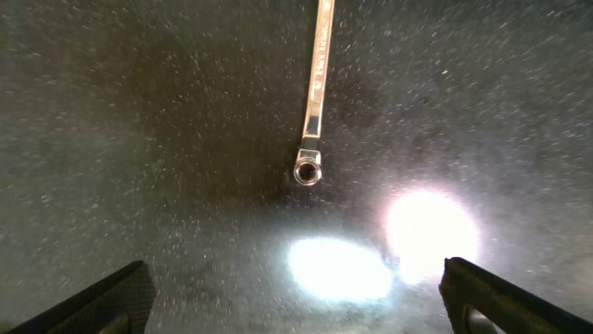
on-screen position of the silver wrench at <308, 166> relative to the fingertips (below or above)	above
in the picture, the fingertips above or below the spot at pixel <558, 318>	above
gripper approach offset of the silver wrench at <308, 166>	0.12 meters
